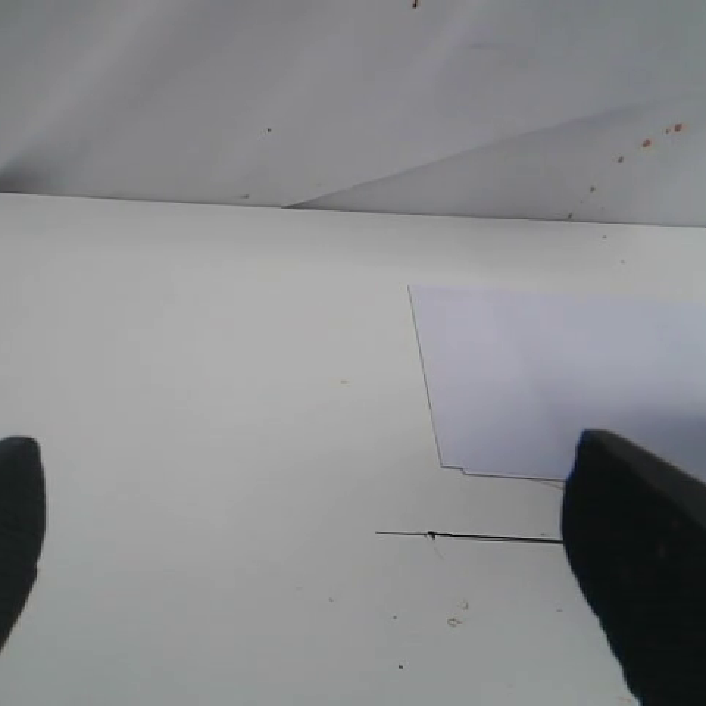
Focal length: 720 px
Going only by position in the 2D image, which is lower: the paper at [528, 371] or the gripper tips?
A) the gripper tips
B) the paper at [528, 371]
A
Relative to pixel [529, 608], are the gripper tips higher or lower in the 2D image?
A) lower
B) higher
B
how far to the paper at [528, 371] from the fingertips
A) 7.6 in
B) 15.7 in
B
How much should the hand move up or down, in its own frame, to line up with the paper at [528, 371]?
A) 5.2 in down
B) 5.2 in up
A
